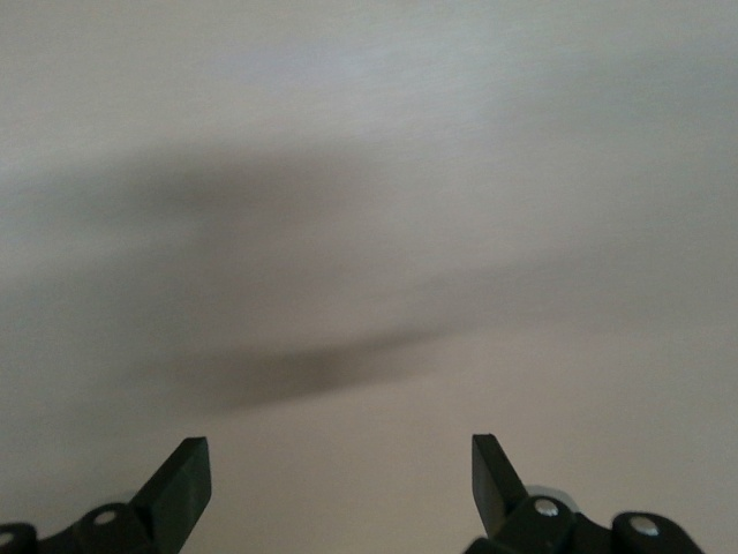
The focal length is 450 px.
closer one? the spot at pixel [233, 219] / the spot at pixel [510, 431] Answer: the spot at pixel [233, 219]
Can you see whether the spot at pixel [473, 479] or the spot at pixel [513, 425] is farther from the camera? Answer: the spot at pixel [513, 425]
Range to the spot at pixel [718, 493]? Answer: approx. 285 millimeters
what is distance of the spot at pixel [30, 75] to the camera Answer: approx. 182 millimeters
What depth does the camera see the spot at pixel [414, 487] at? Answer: approx. 261 millimeters
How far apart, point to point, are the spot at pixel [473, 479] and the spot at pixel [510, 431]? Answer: approx. 117 millimeters
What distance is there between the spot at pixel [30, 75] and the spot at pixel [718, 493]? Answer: approx. 438 millimeters
